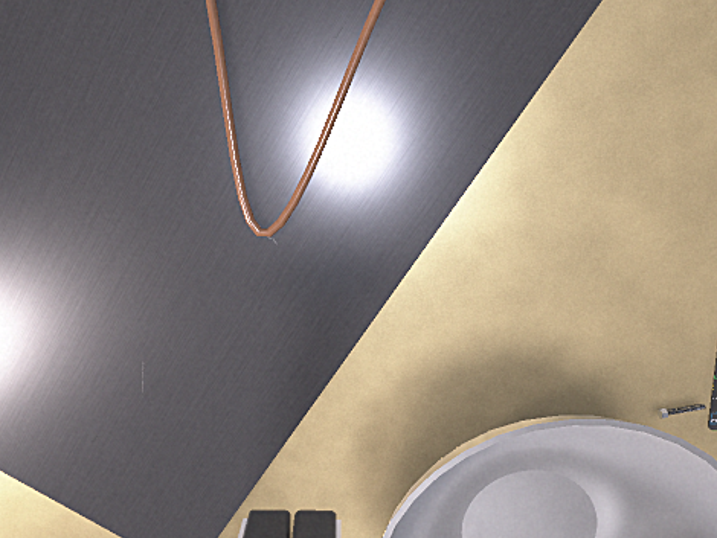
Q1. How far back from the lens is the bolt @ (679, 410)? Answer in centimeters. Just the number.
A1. 25.5

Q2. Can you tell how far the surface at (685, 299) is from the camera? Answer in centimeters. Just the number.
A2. 24.9

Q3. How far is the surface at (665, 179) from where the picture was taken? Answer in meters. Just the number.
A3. 0.239

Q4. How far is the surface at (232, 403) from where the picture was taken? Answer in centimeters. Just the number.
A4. 25.0

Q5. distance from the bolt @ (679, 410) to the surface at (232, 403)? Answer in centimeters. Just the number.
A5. 23.2

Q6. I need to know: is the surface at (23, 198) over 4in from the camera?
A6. Yep.

